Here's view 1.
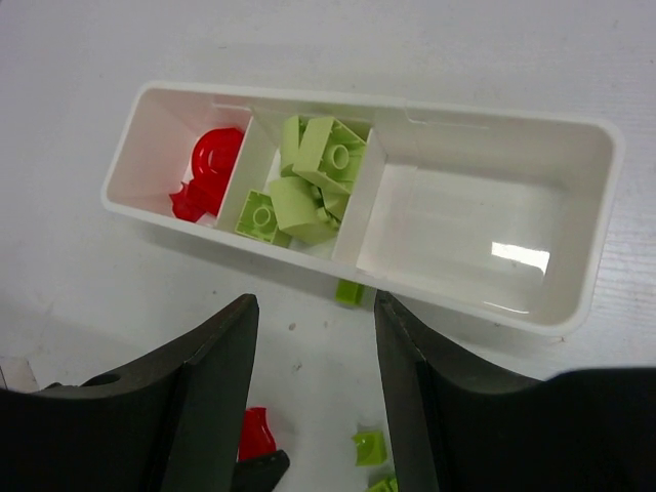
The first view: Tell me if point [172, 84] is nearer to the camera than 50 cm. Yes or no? Yes
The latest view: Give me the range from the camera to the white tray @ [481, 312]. 17.6 cm
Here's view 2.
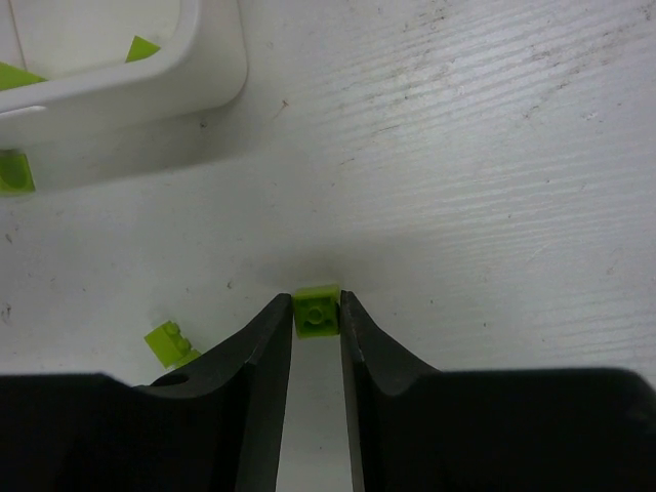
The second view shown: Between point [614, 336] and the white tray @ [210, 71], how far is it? 16.0 cm
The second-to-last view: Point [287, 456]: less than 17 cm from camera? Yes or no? No
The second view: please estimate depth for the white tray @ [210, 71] 11.7 cm
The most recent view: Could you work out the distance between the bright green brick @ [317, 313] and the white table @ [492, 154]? 8.3 cm
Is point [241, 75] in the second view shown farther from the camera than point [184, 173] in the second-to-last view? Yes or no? No
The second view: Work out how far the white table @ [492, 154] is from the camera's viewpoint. 13.8 cm
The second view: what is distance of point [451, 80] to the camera 13.7 cm
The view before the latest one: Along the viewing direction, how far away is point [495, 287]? 23.0 cm
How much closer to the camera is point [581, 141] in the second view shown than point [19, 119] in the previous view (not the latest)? 31.5 cm
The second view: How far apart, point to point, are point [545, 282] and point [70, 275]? 19.1 cm
